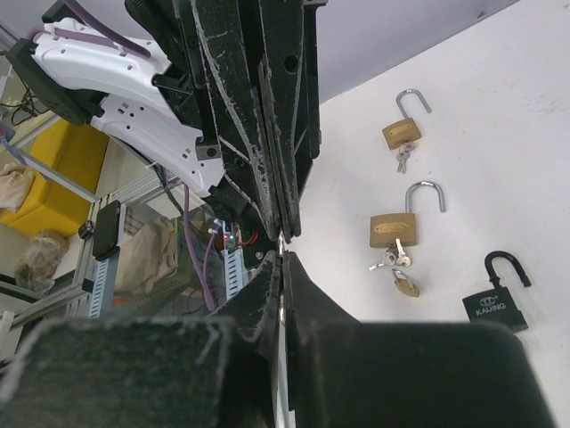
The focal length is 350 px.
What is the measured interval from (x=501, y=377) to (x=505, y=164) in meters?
0.570

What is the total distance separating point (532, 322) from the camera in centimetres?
39.7

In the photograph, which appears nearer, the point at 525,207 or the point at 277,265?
the point at 277,265

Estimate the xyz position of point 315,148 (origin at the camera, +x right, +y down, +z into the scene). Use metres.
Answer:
(0.018, -0.042, 0.216)

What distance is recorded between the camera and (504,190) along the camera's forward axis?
48.8 cm

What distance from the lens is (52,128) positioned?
271.2cm

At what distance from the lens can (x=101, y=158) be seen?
2854mm

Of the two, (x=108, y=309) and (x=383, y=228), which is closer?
(x=383, y=228)

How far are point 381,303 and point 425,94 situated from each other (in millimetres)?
403

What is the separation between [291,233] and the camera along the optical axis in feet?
0.504

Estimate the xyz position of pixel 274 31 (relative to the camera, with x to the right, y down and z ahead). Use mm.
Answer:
(-5, -87, 162)

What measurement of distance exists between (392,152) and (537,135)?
212 mm

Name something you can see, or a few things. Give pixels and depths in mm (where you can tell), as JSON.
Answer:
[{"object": "thin silver key", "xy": [281, 243]}, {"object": "black padlock", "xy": [496, 307], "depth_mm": 398}, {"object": "brass padlock", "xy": [394, 229], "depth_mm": 516}]

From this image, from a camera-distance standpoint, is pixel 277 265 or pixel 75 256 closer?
pixel 277 265

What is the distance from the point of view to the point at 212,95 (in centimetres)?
18.7

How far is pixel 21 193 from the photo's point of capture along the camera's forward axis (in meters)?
2.297

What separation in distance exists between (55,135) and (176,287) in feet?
7.586

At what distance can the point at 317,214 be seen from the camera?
24.34 inches
